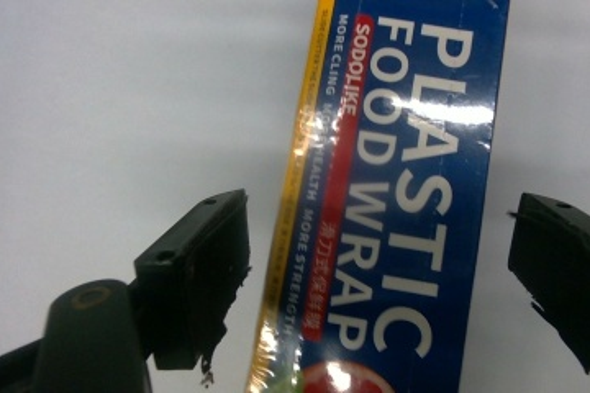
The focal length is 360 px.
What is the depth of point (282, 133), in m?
0.15
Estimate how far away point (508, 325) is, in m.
0.14
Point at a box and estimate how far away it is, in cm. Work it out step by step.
Location: (363, 325)
Edges: (285, 183), (480, 210)
Apparent size = √((480 - 285)² + (210 - 183)²) = 197 px
Actual size ≈ 5.1 cm
Depth = focal length · actual size / apparent size = 360 · 5.1 / 197 = 9.3 cm
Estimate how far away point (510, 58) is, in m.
0.15
